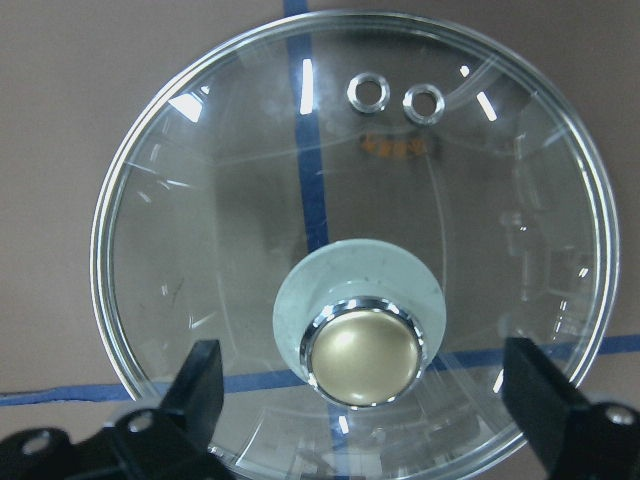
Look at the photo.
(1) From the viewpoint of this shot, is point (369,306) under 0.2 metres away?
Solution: yes
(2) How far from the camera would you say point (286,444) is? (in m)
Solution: about 0.254 metres
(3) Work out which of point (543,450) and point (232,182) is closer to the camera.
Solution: point (543,450)
